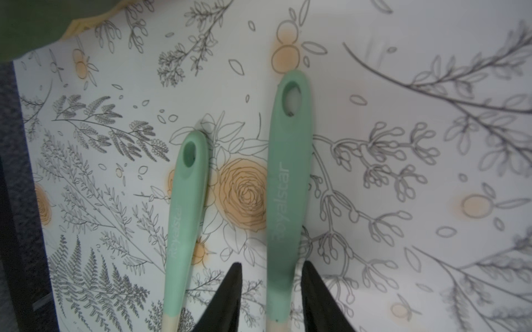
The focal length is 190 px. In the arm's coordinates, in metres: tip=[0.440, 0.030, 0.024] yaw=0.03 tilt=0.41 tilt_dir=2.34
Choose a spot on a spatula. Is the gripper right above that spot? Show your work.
Spatula: pixel (288, 186)
Going straight down, the gripper lands at: (269, 270)
Gap right in the picture ≈ 0.009 m
Gap up in the picture ≈ 0.043 m
Picture right, in the arm's axes = (cos(yaw), sin(yaw)) = (cos(0.03), sin(0.03)) = (1.000, 0.030)
Picture up, in the arm's axes = (-sin(yaw), cos(yaw)) = (-0.030, 1.000)
Move = gap right · picture right + gap up · picture up = 0.009 · (1.000, 0.030) + 0.043 · (-0.030, 1.000) = (0.008, 0.043) m
New position = tip + move = (0.440, 0.030) + (0.008, 0.043) = (0.448, 0.073) m
Distance to move = √(0.008² + 0.043²) = 0.044 m
Lined up (within 0.02 m)? 0.044 ≥ 0.02, so no
